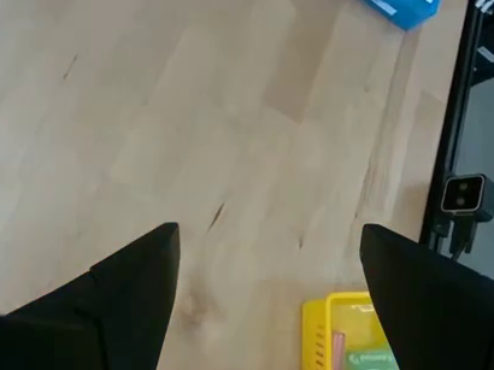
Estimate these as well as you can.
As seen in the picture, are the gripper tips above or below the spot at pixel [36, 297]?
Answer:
In the picture, the gripper tips are above the spot at pixel [36, 297].
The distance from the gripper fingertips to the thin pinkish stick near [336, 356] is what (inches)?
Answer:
I'd put it at 12.6 inches.
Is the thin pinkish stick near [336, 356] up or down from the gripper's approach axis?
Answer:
It's down in the gripper's frame.
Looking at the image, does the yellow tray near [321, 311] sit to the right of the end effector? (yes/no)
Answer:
Yes.
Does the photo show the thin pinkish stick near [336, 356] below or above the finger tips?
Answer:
In the photo, the thin pinkish stick near [336, 356] is below the finger tips.
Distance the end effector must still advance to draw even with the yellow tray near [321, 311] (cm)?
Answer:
The yellow tray near [321, 311]: 19.4 centimetres.
